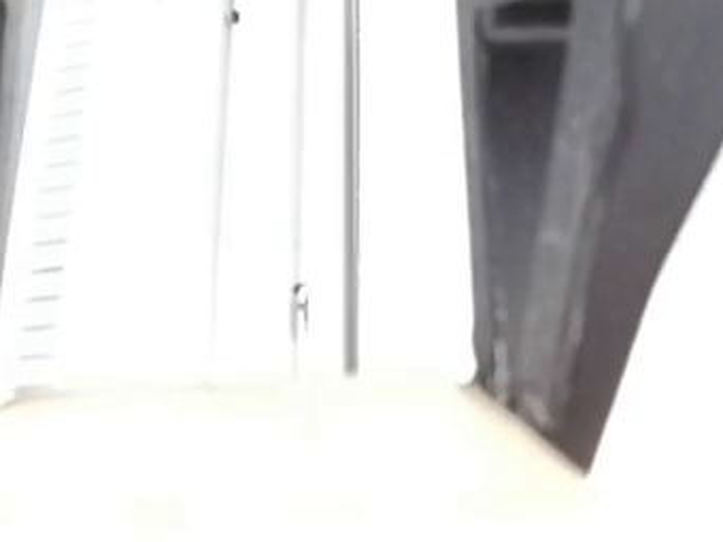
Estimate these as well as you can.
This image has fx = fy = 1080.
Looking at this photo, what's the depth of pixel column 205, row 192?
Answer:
0.373 m
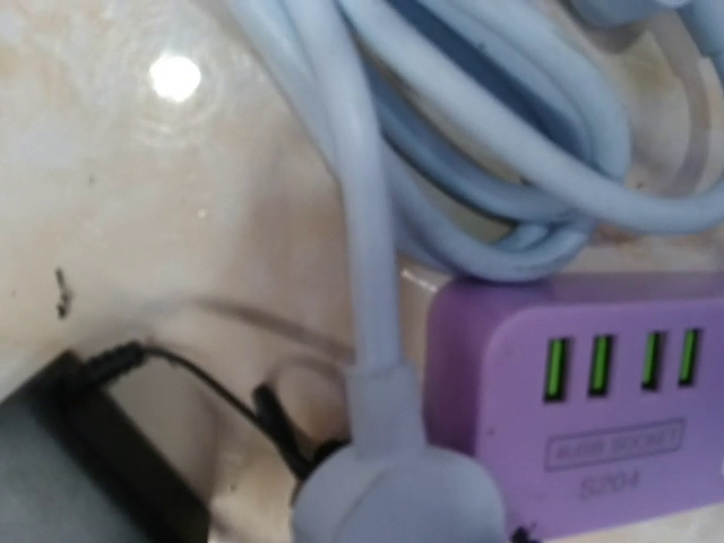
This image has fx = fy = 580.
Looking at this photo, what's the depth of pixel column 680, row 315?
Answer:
0.103 m
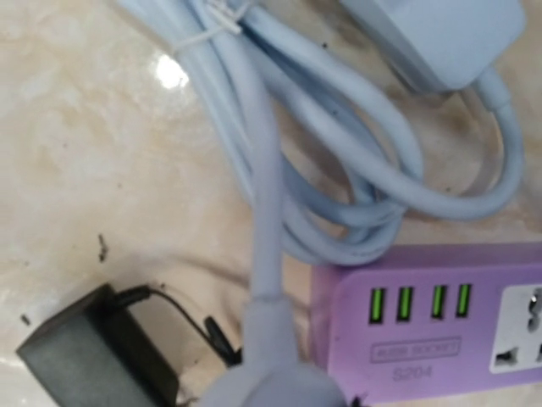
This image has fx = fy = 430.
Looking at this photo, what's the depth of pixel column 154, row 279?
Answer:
0.154 m
